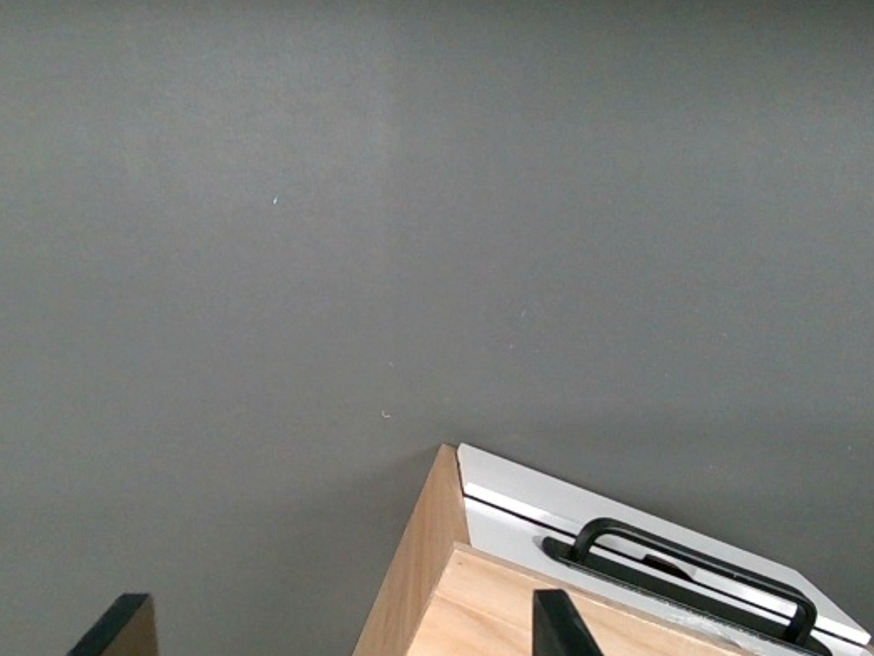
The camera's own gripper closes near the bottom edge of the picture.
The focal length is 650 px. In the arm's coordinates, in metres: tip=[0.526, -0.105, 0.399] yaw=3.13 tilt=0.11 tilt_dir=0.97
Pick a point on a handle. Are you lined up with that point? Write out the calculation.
Handle: pixel (703, 560)
Where the gripper would land: (403, 378)
Error right in the picture ≈ 0.198 m
Error up in the picture ≈ -0.095 m
Picture right, in the arm's axes = (cos(yaw), sin(yaw)) = (cos(3.13), sin(3.13)) = (-1.000, 0.012)
Picture up, in the arm's axes = (-sin(yaw), cos(yaw)) = (-0.012, -1.000)
Move = error right × picture right + error up × picture up = 0.198 × (-1.000, 0.012) + (-0.095) × (-0.012, -1.000) = (-0.197, 0.097) m
Goal = tip + move = (0.526, -0.105) + (-0.197, 0.097) = (0.329, -0.008) m
Distance to move = √((-0.197)² + 0.097²) = 0.220 m
Lined up (within 0.02 m)? 0.220 ≥ 0.02, so no
